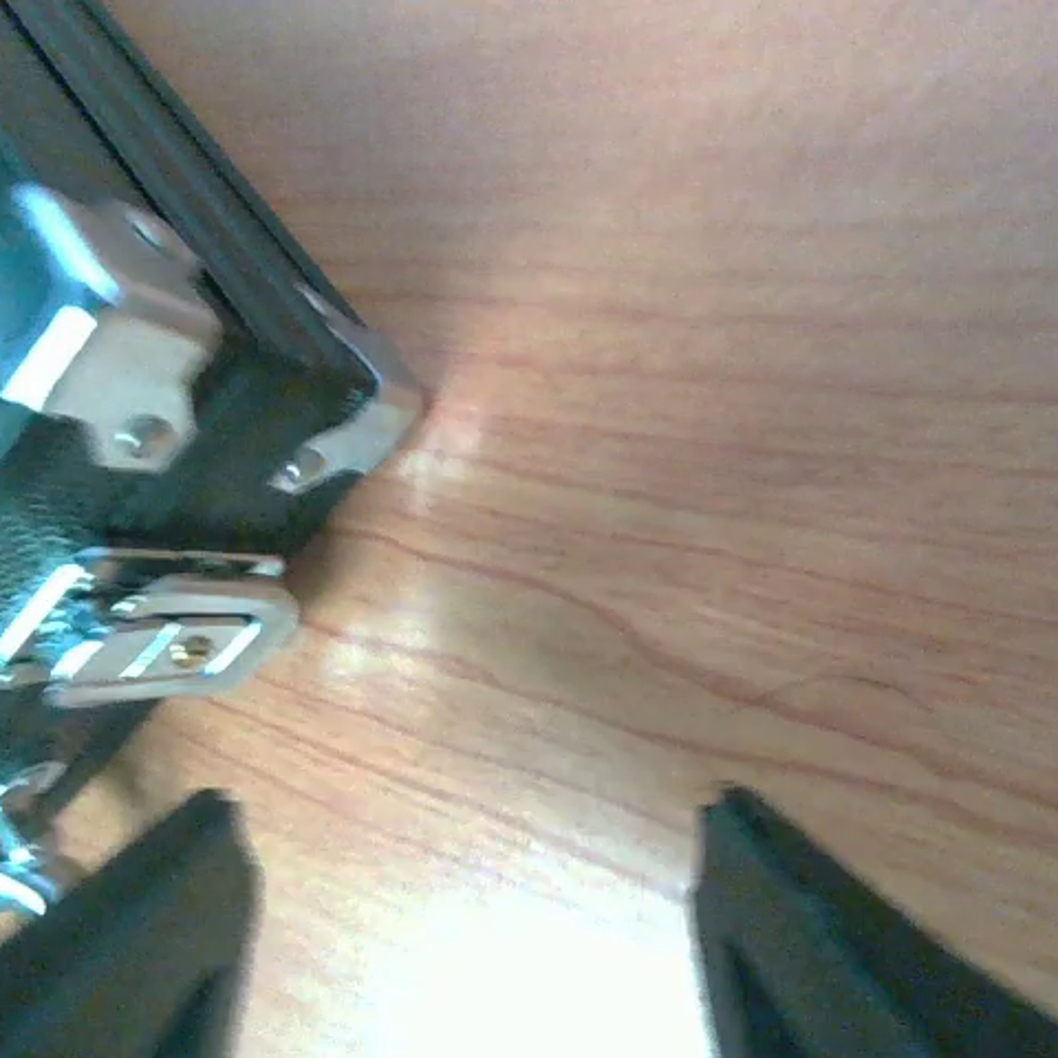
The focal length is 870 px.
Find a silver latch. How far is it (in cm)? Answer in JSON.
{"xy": [120, 627], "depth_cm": 10.9}
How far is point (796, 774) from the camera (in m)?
0.105
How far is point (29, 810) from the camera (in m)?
0.142
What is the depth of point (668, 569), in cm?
11.5
